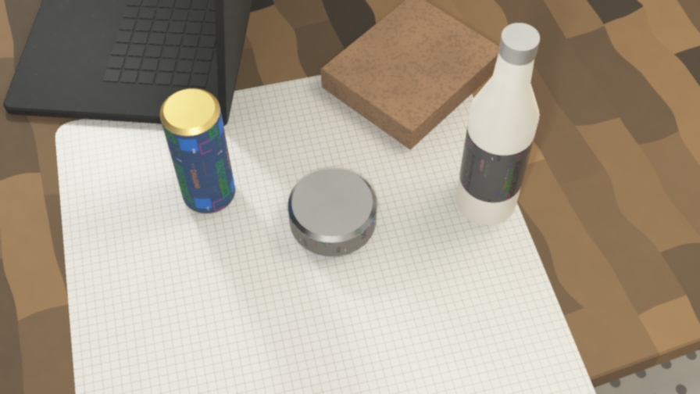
**Question:** camera to the can located at x=198, y=149 distance pls
Roughly is fine.
**Answer:** 814 mm

**Question:** Could you estimate how far the box located at x=410, y=70 is from the camera? Roughly is fine.
**Answer:** 966 mm

**Question:** distance the box located at x=410, y=70 and the bottle located at x=500, y=132
Roughly is fine.
**Answer:** 213 mm

**Question:** Estimate depth: the bottle located at x=500, y=132. Roughly is fine.
**Answer:** 779 mm

